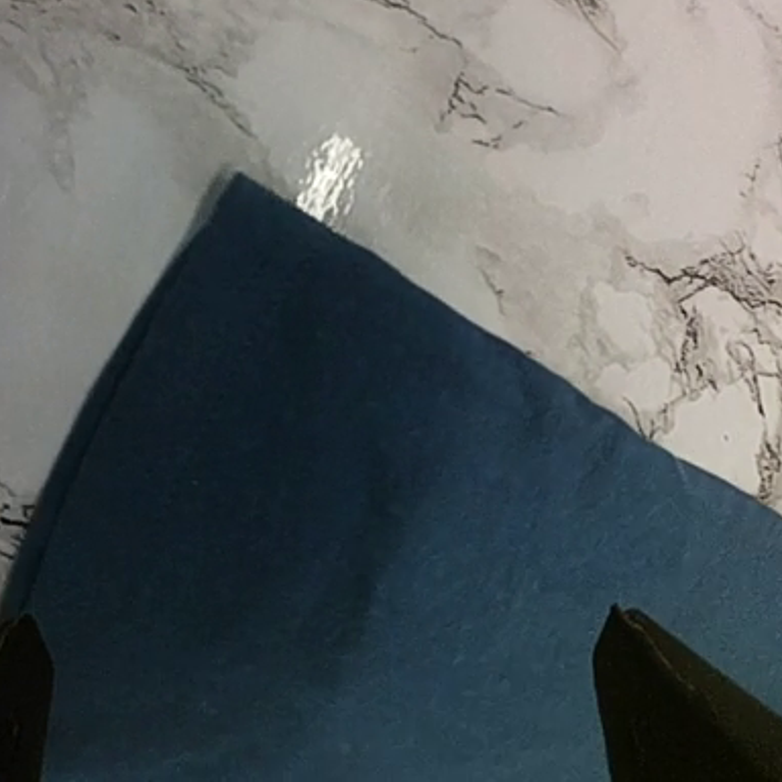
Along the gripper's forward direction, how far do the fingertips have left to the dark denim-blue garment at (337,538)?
Around 4.6 centimetres.

